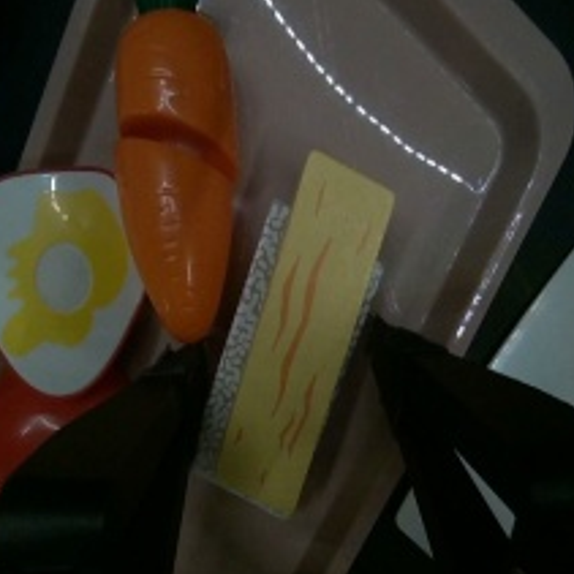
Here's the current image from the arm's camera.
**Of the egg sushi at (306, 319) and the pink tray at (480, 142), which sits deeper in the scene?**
The pink tray.

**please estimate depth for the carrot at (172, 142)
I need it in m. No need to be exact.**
Roughly 0.11 m.

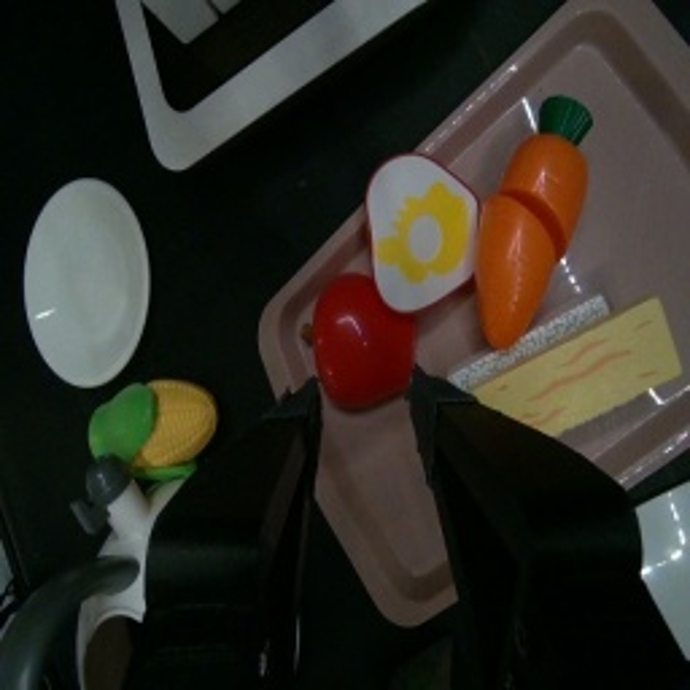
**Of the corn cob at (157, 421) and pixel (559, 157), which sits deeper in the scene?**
The corn cob at (157, 421).

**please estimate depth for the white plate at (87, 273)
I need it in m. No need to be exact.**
Roughly 0.27 m.

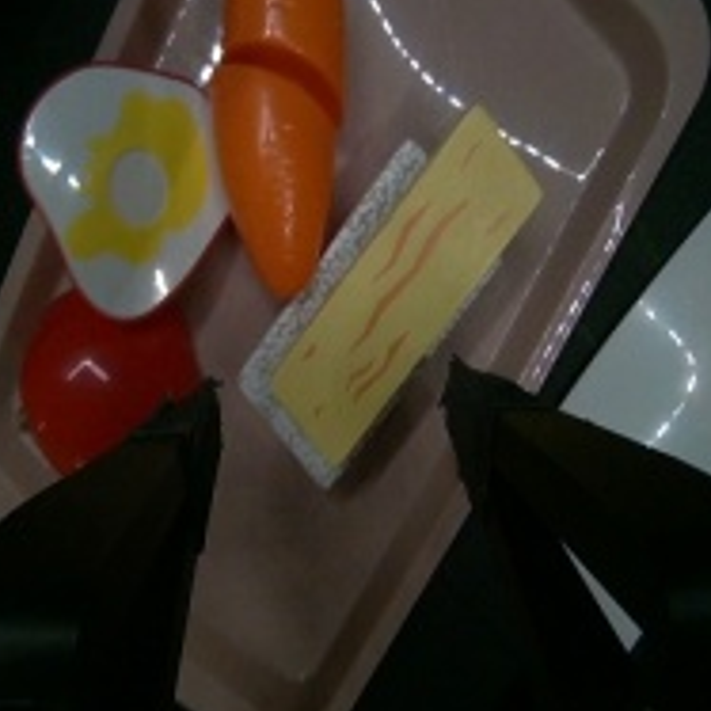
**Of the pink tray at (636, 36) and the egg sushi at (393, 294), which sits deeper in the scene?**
The pink tray.

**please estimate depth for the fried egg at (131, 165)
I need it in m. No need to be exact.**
Roughly 0.15 m.

